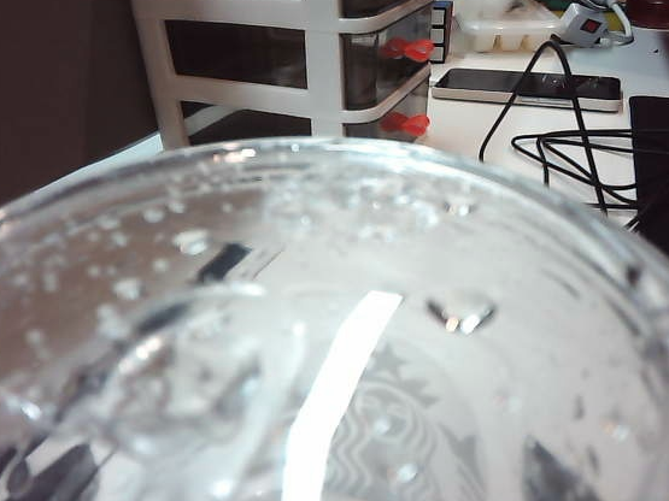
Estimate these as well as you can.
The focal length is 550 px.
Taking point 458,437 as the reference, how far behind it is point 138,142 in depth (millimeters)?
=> 194 mm
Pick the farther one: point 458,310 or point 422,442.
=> point 458,310
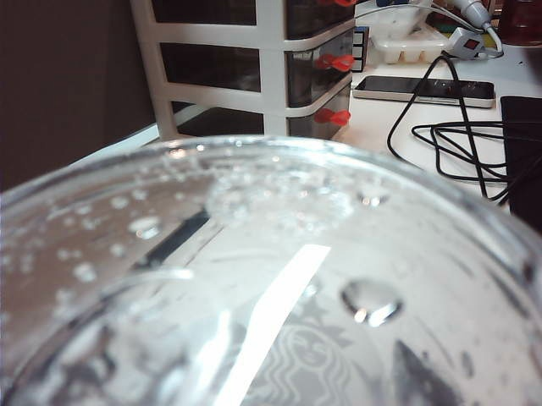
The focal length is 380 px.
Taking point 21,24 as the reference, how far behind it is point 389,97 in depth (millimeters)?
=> 222 mm
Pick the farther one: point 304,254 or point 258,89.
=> point 258,89
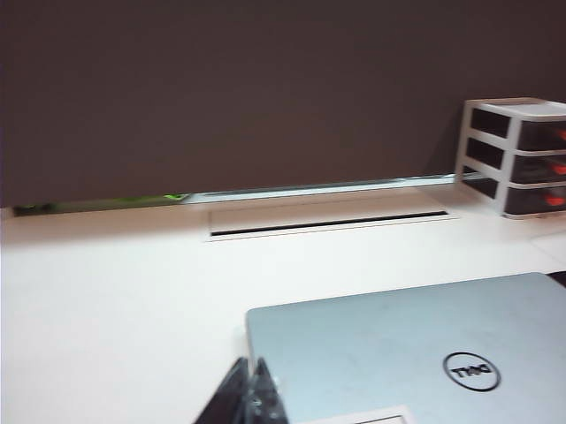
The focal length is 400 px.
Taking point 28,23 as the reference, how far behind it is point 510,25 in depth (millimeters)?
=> 117 mm
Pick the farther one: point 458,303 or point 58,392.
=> point 458,303
